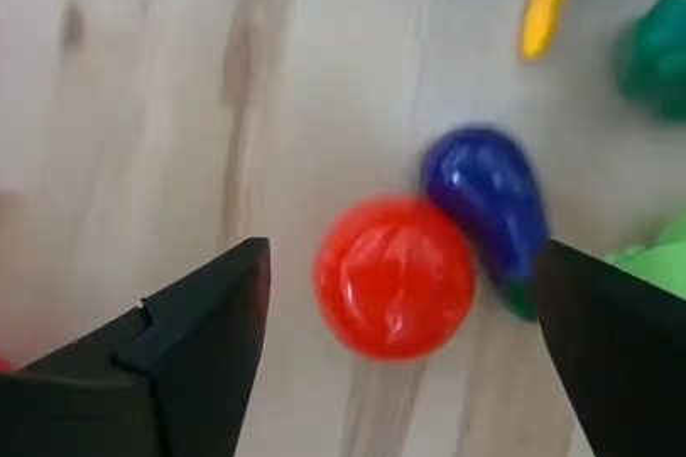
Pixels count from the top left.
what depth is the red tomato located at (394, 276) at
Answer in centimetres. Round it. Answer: It's roughly 19 cm from the lens.
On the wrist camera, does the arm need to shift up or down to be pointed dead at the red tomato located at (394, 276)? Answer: Go down to aim at the red tomato located at (394, 276).
